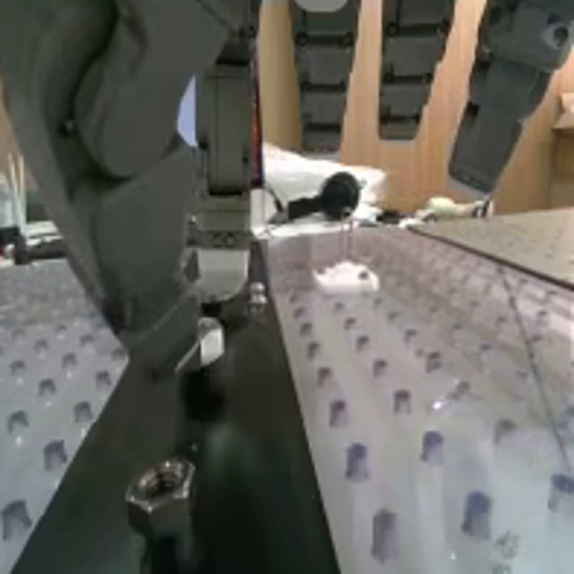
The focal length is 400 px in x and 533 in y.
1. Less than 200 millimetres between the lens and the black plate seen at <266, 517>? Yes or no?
Yes
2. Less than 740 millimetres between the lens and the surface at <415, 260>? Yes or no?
Yes
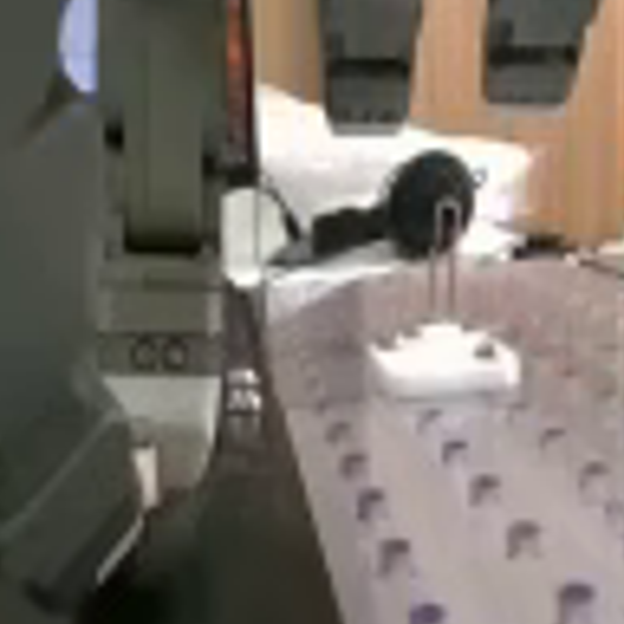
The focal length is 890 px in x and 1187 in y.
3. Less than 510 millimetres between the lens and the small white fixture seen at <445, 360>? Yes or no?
Yes
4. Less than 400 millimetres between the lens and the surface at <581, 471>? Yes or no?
Yes
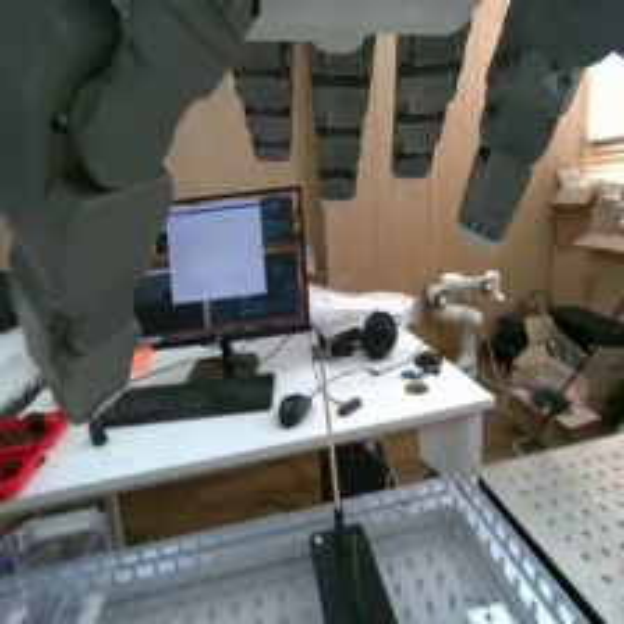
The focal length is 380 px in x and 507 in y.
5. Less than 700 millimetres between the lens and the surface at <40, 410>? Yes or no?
No
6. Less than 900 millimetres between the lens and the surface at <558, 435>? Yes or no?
No
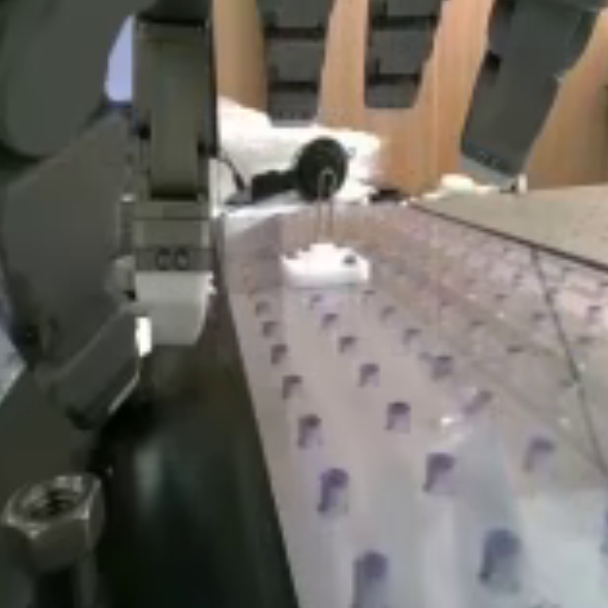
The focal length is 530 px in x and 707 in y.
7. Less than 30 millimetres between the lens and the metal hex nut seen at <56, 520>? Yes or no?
No
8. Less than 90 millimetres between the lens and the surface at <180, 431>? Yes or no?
No
